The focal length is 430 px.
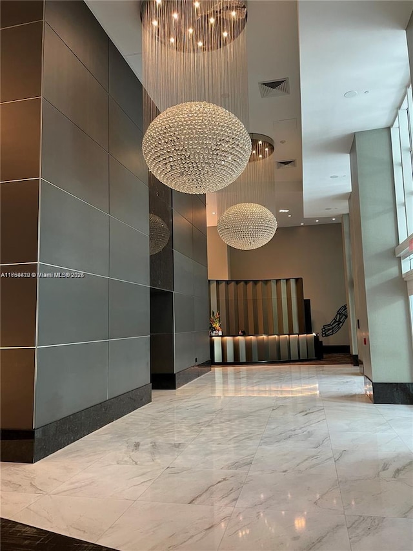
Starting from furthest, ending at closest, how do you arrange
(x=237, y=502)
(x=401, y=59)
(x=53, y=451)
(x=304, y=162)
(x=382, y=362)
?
1. (x=304, y=162)
2. (x=382, y=362)
3. (x=401, y=59)
4. (x=53, y=451)
5. (x=237, y=502)

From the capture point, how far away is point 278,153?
423 inches

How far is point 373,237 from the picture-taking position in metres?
7.05

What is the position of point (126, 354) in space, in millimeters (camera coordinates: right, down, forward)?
(-1171, 1157, 6258)

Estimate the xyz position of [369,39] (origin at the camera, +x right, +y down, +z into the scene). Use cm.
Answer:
(184, -267, 481)

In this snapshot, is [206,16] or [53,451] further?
[206,16]

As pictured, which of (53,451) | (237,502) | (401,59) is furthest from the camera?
(401,59)

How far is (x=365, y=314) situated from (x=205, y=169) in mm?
4289

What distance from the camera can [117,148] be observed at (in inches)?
247

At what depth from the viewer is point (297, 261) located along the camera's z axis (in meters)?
19.5

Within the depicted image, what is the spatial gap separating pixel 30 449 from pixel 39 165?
2.79m

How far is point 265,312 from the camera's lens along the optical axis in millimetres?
15594

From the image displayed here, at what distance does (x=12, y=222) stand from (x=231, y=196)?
28.7ft

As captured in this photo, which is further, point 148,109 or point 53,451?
point 148,109

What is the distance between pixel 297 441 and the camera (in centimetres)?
456

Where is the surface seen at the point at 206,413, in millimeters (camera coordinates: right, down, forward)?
(5, 2003, 6176)

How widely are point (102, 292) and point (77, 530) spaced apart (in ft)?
10.8

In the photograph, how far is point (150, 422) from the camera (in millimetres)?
5707

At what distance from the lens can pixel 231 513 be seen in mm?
2781

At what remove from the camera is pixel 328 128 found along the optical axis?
7.24 m

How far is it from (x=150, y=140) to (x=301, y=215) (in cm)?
1335

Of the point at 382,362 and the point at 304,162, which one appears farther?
the point at 304,162

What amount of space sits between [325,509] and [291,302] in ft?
42.1
